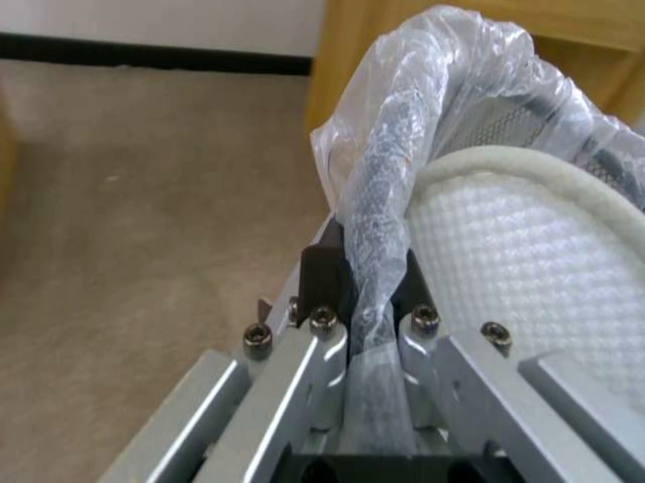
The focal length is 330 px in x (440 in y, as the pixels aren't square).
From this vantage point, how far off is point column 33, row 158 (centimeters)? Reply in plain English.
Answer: Measured from the camera, point column 33, row 158 is 58.1 cm away.
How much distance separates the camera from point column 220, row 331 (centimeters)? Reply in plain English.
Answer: From the lens, point column 220, row 331 is about 49.6 cm away.
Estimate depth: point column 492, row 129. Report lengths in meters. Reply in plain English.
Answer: Relative to the camera, point column 492, row 129 sits at a depth of 0.169 m.
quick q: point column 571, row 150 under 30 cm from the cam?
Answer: yes
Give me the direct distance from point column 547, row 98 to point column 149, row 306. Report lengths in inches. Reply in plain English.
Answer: A straight line from point column 547, row 98 to point column 149, row 306 would be 20.0 in long.
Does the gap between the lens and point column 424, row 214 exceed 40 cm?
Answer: no
